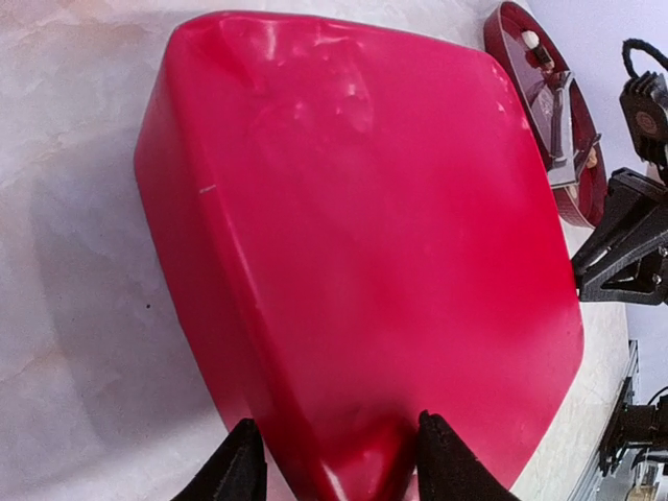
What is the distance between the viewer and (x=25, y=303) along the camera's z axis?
91mm

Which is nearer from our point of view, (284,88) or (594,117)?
(284,88)

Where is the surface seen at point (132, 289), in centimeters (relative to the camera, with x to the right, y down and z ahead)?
(-7.0, 1.3, 11.5)

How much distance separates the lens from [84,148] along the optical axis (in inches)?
4.31

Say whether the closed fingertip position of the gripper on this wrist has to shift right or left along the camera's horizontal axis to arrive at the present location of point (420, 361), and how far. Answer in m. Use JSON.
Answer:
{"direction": "right", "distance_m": 0.021}

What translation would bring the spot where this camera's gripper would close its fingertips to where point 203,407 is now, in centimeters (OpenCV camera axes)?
(-5.0, 0.7, 2.7)

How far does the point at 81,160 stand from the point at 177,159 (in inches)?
2.56

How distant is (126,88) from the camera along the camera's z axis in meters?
0.12

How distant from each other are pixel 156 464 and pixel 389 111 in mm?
144

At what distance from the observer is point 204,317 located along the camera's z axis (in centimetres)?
9.6

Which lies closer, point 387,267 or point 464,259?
point 387,267

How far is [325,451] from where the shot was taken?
0.07 m

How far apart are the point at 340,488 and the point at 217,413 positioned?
69 millimetres

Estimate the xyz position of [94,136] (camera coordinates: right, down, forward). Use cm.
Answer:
(-8.9, -4.3, 11.2)

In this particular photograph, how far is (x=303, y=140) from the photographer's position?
0.279 feet

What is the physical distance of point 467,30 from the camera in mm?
296

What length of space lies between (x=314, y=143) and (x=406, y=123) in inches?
1.47

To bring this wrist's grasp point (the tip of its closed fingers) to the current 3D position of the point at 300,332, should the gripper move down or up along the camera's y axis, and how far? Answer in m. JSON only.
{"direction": "up", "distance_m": 0.034}

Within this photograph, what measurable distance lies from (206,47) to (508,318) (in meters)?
0.13

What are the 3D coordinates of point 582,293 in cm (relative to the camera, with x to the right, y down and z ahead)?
(13.9, 2.4, 17.4)

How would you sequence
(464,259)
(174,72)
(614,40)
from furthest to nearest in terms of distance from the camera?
1. (614,40)
2. (464,259)
3. (174,72)

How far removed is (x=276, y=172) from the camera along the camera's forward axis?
80 mm

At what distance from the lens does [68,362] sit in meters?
0.10

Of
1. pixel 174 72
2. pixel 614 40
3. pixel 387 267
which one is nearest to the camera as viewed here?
pixel 174 72

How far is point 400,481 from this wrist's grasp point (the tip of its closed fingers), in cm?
2.2

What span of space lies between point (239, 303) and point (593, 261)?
19.7 cm

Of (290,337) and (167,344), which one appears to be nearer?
(290,337)
